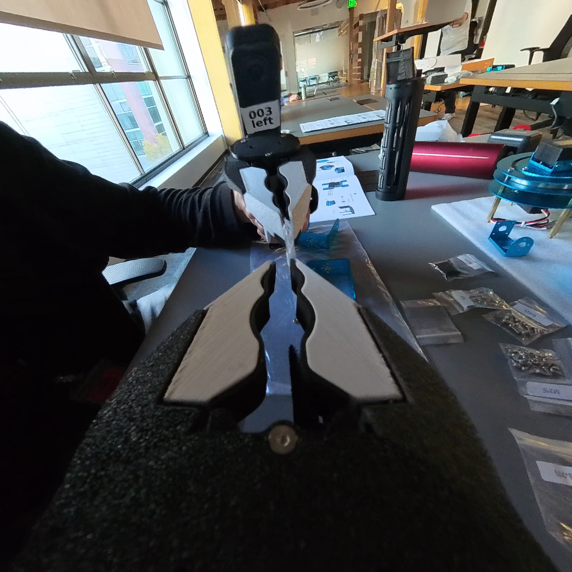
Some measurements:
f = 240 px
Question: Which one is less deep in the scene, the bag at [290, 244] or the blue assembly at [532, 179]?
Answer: the bag

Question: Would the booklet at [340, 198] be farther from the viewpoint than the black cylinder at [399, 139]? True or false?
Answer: true

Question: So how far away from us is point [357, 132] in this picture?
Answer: about 102.6 cm

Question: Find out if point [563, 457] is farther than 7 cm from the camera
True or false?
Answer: true

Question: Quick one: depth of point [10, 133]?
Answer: about 29.1 cm

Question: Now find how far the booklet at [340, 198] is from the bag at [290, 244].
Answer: about 39.3 cm

